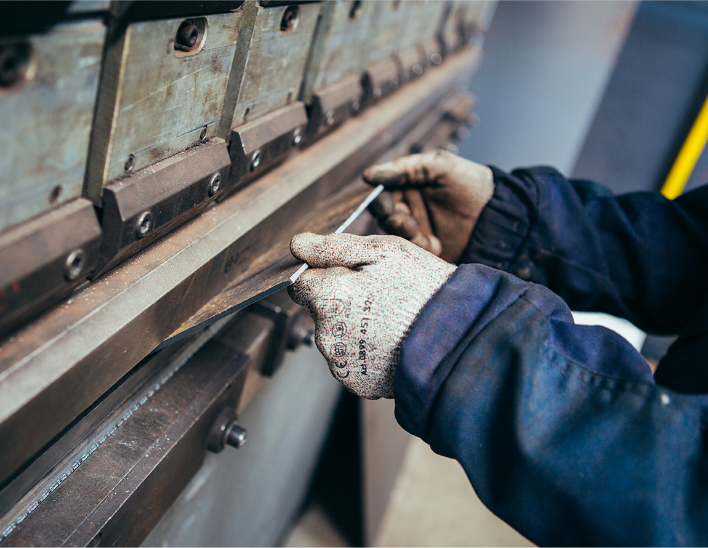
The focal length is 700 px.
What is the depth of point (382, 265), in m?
0.529
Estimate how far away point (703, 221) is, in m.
0.729
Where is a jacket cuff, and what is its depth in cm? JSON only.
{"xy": [447, 338], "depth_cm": 49.5}
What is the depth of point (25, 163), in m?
0.380
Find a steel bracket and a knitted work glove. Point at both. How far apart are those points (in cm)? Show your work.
Steel bracket: pixel (159, 199), depth ≈ 47.3 cm
Knitted work glove: pixel (364, 302), depth ≈ 51.4 cm
Gap in the image plane ≈ 15.7 cm
Depth gap = 51.4 - 47.3 = 4.1 cm
Distance = √(gap in the image plane² + depth gap²) = √(15.7² + 4.1²) = 16.2 cm
